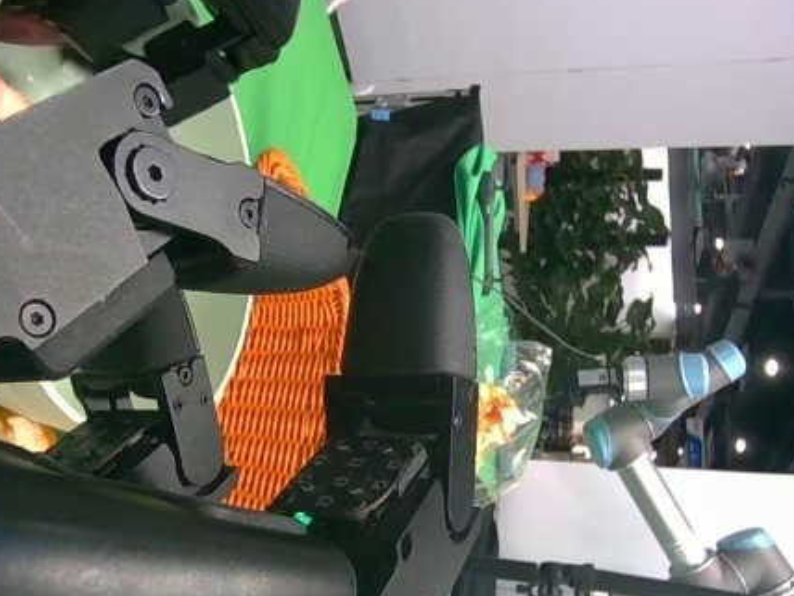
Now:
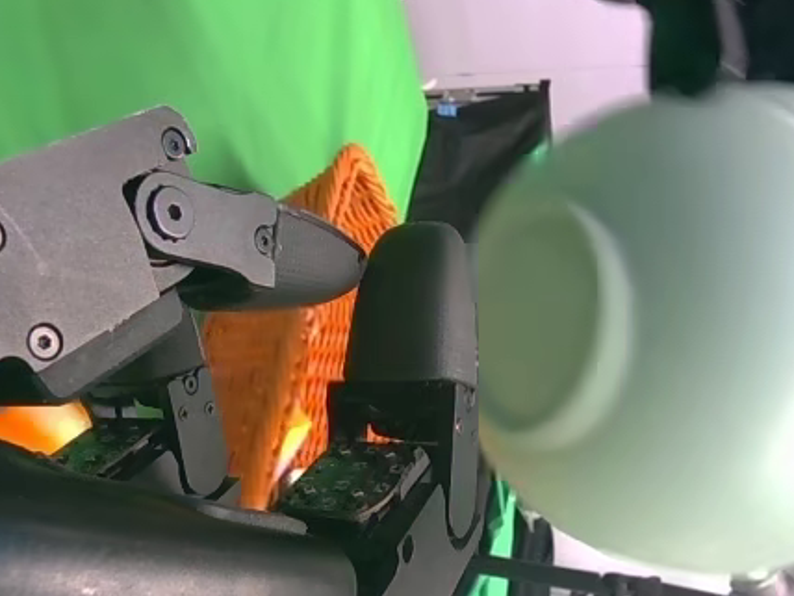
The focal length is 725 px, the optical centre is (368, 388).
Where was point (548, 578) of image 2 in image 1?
[491, 570]
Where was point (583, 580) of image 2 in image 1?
[522, 570]
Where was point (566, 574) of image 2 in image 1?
[507, 566]
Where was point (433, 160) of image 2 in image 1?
[368, 164]
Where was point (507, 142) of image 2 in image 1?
[440, 146]
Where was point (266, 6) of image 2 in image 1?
hidden
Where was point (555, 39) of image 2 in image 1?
[489, 45]
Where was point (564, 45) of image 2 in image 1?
[498, 50]
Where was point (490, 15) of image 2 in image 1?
[425, 21]
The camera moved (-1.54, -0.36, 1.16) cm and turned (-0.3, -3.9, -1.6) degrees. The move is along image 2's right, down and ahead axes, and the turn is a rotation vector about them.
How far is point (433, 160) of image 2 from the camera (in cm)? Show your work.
Same point in image 1: (368, 164)
Lens distortion: small
Without the rotation = (368, 164) rotated by (0.3, 3.9, 1.6) degrees = (424, 160)
Parallax in x = 424 − 433 = -9 px, too small to triangulate
Depth by eye ≈ 119.2 cm
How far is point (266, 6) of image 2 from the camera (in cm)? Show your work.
Same point in image 1: hidden, so can't triangulate
Depth by eye ≈ 47.9 cm
